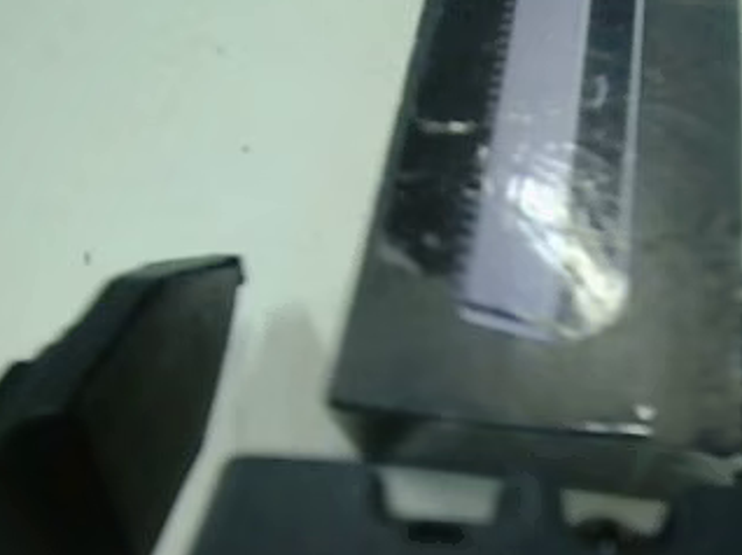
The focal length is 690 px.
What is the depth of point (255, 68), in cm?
15.1
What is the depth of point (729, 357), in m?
0.083
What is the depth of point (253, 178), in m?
0.138
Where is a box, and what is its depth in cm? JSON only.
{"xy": [549, 322], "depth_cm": 8.6}
